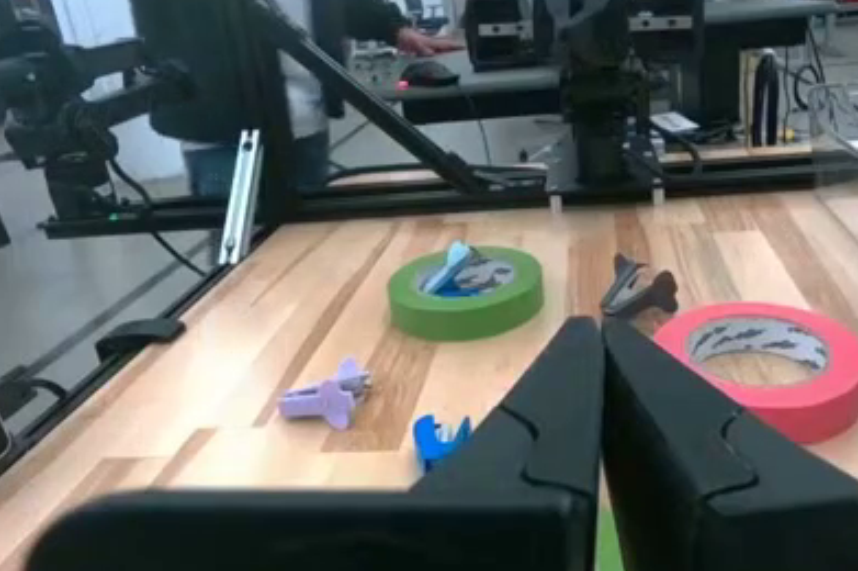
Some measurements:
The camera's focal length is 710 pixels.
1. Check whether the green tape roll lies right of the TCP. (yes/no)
no
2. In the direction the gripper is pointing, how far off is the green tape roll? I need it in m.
Close to 0.353 m.
